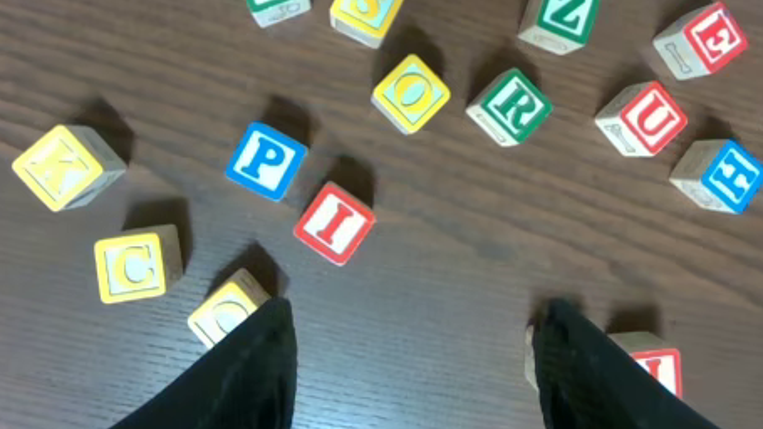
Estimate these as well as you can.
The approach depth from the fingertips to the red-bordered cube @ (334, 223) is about 150 millimetres.
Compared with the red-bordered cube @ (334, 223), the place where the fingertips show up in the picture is lower.
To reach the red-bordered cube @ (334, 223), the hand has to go left.
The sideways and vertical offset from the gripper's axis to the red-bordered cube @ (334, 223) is 37 millimetres to the left and 83 millimetres down.
